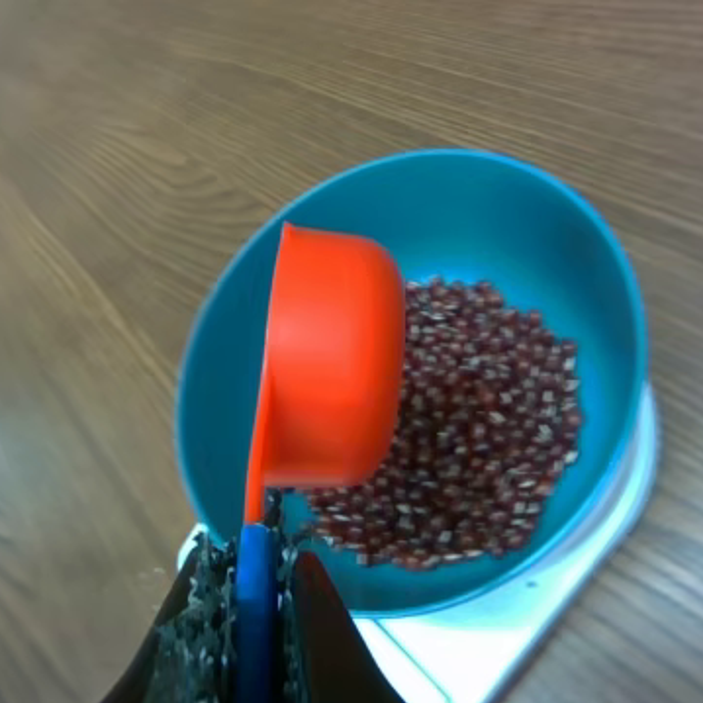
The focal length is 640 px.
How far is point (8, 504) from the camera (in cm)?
44.5
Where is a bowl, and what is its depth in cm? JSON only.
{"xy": [468, 214], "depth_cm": 25.2}
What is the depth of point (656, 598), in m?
0.232
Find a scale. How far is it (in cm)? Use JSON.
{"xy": [451, 653], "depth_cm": 24.0}
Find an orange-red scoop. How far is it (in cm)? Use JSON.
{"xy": [329, 388], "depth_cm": 12.9}
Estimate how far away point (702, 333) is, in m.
0.260
